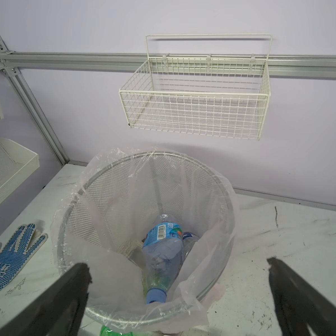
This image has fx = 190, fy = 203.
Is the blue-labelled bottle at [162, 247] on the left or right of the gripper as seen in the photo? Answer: left
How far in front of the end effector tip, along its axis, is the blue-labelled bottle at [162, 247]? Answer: around 21.3cm
